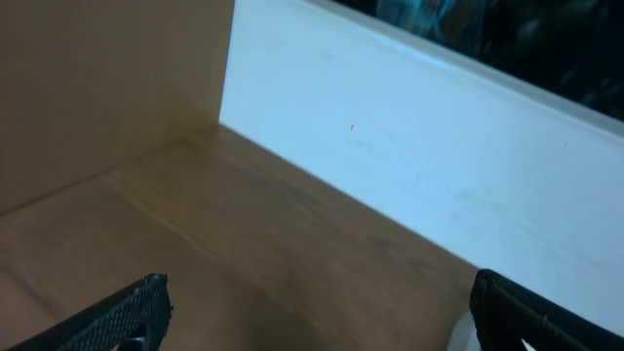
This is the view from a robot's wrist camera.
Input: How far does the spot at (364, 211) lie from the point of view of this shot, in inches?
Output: 29.7
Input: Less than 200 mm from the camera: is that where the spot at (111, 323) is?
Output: yep
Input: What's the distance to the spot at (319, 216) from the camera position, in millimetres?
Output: 690
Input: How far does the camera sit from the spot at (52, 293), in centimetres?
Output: 41.4
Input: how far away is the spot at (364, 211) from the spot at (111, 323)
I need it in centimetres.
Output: 70.4
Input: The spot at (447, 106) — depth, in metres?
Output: 0.598
